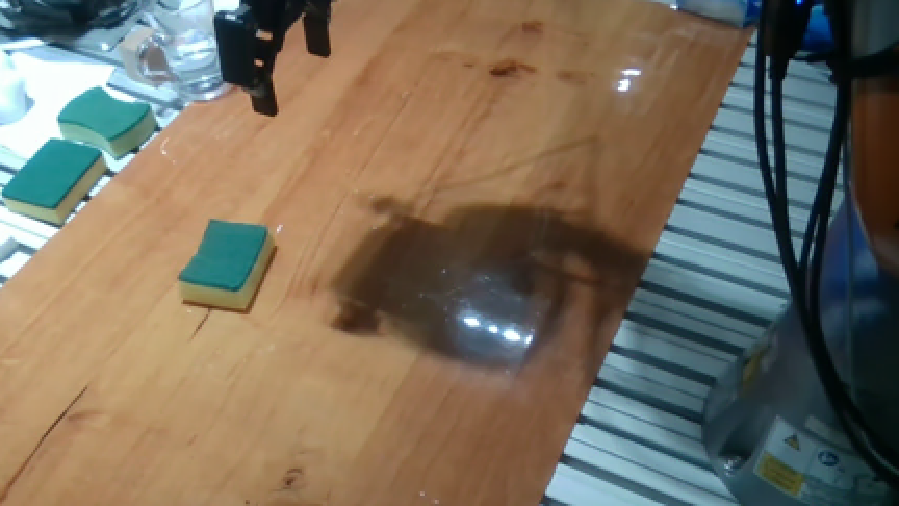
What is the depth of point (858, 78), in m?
0.50
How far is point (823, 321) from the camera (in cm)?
67.3
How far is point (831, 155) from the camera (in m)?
0.54
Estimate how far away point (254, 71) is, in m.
0.76
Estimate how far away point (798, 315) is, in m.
0.69
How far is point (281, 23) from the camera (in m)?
0.76
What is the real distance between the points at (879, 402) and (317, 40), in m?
0.54
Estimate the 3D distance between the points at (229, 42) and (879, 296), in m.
0.49
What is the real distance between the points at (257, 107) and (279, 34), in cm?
6.7
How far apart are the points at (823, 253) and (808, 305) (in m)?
0.04
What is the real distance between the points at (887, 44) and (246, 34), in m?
0.45
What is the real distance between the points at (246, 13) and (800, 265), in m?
0.46
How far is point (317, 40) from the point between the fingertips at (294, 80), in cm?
4.5
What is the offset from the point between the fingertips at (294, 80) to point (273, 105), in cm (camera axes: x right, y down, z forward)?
-1.2, 2.9, -3.8
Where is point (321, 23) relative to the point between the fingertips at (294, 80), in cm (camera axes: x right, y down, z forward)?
2.4, -4.9, -0.2
